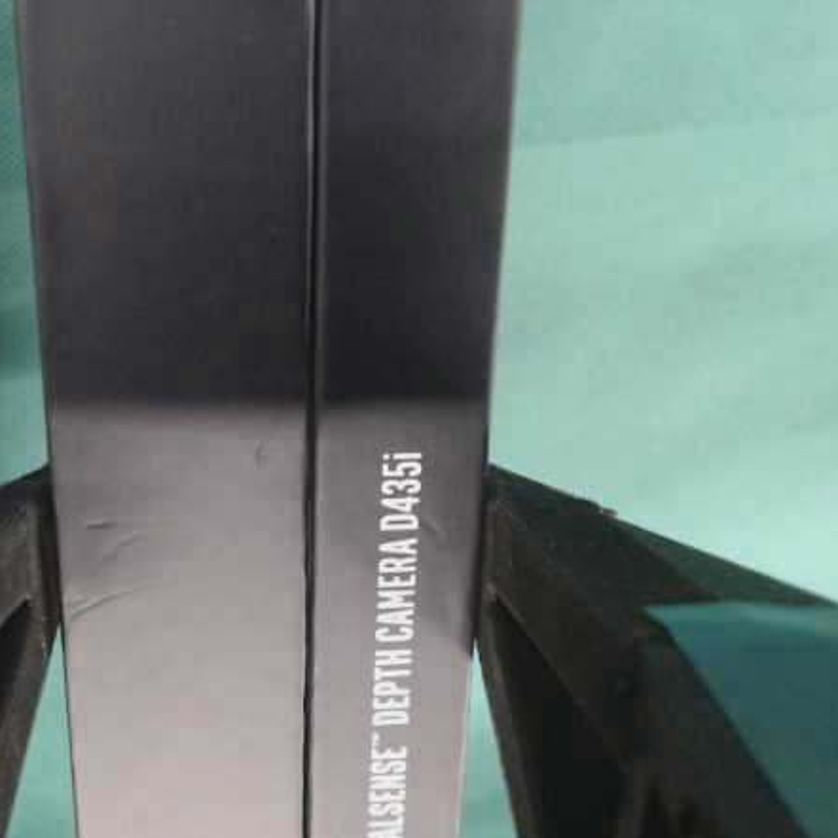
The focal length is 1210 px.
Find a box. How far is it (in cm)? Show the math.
Location: (165, 109)
Edge pixels: (50, 429), (306, 429)
Apparent size = 306 - 50 = 256 px
Actual size ≈ 2.9 cm
Depth = focal length · actual size / apparent size = 1210 · 2.9 / 256 = 13.7 cm
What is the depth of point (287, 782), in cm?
15.5
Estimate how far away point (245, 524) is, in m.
0.143
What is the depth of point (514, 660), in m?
0.140
